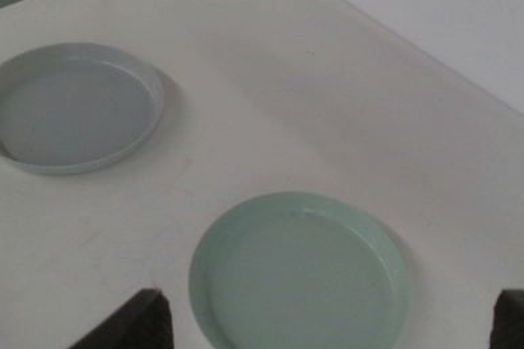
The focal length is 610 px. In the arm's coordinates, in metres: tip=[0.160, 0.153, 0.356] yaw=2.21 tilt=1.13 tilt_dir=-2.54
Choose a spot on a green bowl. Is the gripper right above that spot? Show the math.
Green bowl: pixel (298, 279)
Going straight down, the gripper lands: below the picture
Error right in the picture ≈ 0.017 m
Error up in the picture ≈ 0.239 m
Picture right, in the arm's axes = (cos(yaw), sin(yaw)) = (cos(2.21), sin(2.21)) = (-0.597, 0.803)
Picture up, in the arm's axes = (-sin(yaw), cos(yaw)) = (-0.803, -0.597)
Move = error right × picture right + error up × picture up = 0.017 × (-0.597, 0.803) + 0.239 × (-0.803, -0.597) = (-0.202, -0.129) m
New position = tip + move = (0.160, 0.153) + (-0.202, -0.129) = (-0.042, 0.024) m
Distance to move = √((-0.202)² + (-0.129)²) = 0.240 m
Lined up (within 0.02 m)? 0.240 ≥ 0.02, so no
